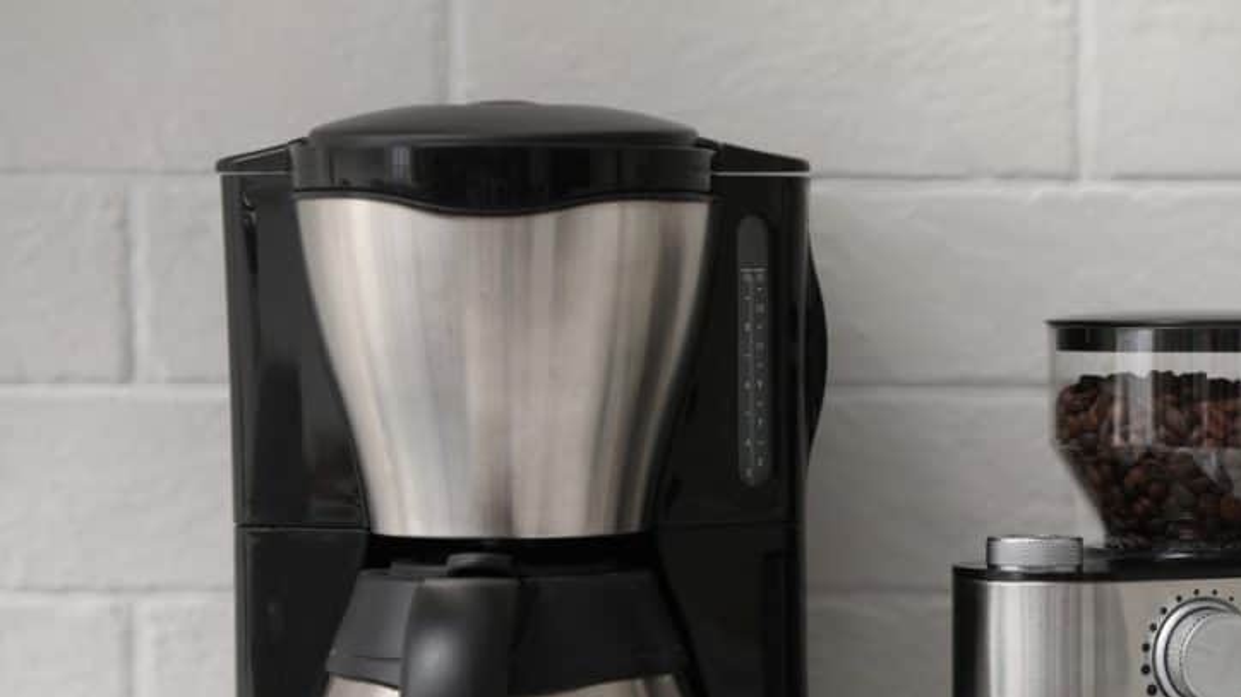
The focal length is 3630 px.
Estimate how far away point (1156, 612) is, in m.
1.291
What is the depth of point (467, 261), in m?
1.242
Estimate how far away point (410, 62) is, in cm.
145.6
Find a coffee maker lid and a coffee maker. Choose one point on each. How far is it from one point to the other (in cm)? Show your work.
Coffee maker lid: pixel (501, 154), depth ≈ 123.5 cm
Coffee maker: pixel (521, 607), depth ≈ 124.9 cm
Offset in the image plane ≈ 15.4 cm
Depth offset = 124.9 − 123.5 = 1.4 cm
Distance = √(offset in the image plane² + depth offset²) = √(15.4² + 1.4²) = 15.5 cm
